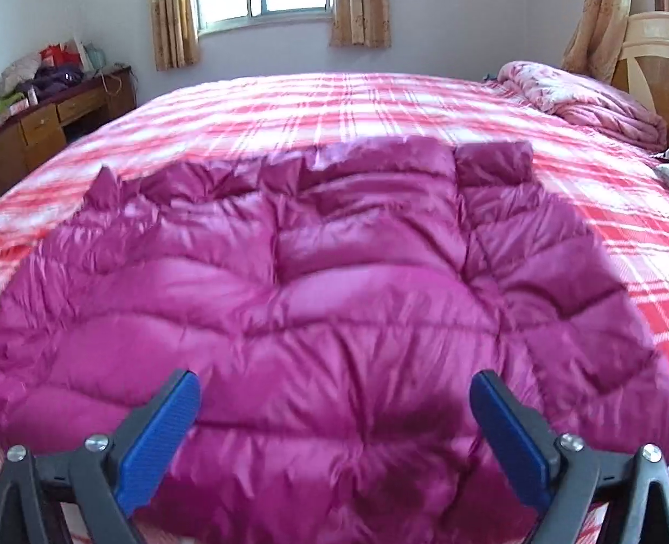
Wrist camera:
Where along the depth axis is the spot at (70,132), counting from the camera in inches? Round it. Answer: about 61 in
For this image, determine the depth of the spot at (70,168). Give it in inches. Round it. Answer: about 21 in
Tell me the distance from the viewpoint to the spot at (277,103). Give it in inches. Round it. Answer: about 29 in
how far away is the spot at (190,108) from the camera in this shot
Give it in inches. Round it. Answer: about 32 in
